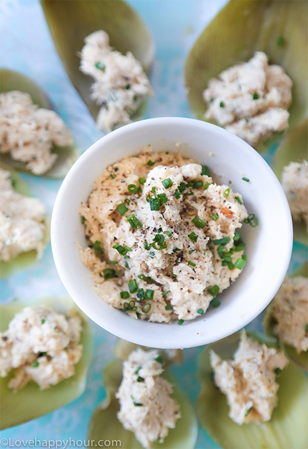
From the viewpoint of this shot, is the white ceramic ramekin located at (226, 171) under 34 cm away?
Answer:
yes
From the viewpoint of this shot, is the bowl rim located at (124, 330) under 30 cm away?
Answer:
yes
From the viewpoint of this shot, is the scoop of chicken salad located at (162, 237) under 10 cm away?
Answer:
no
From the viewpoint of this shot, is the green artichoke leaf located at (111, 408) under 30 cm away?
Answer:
yes
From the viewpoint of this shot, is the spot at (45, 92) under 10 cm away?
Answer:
no
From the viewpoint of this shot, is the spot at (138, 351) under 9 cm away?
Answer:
no
